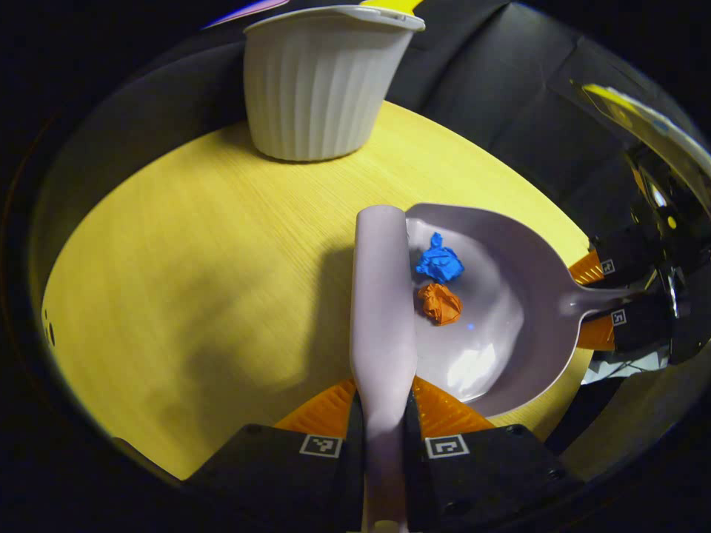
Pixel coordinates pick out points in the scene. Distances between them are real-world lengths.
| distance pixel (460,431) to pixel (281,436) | 76 millimetres |
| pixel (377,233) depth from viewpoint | 143 millimetres |
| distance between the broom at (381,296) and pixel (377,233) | 44 millimetres |
